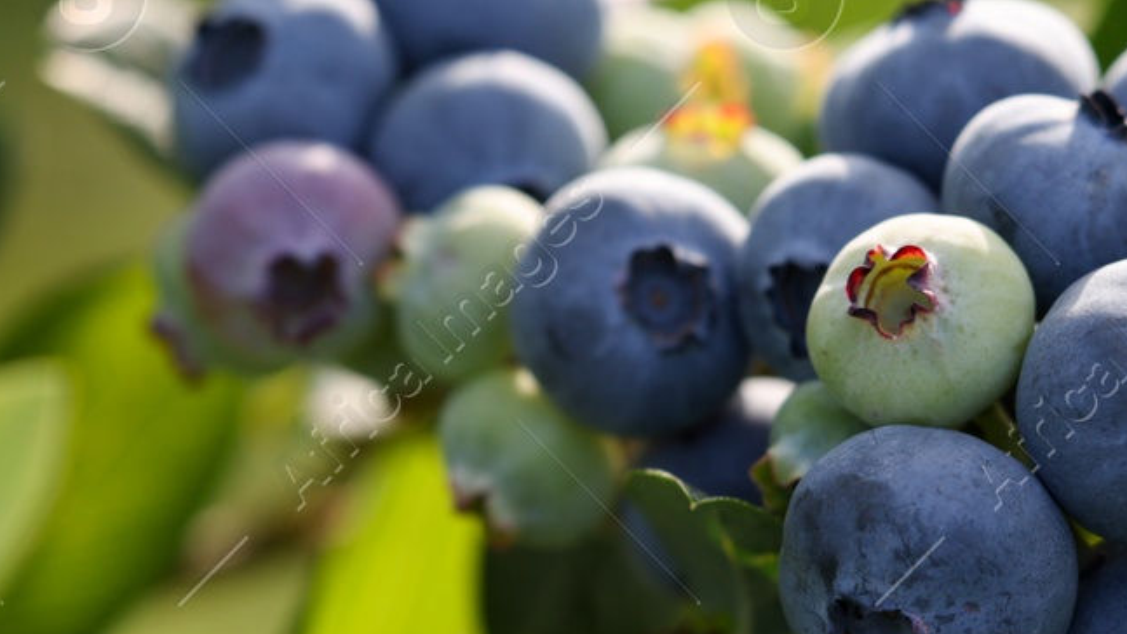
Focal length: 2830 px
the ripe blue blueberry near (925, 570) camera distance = 0.151 metres.
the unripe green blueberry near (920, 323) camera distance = 0.154 metres.
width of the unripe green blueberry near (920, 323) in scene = 0.012 metres.
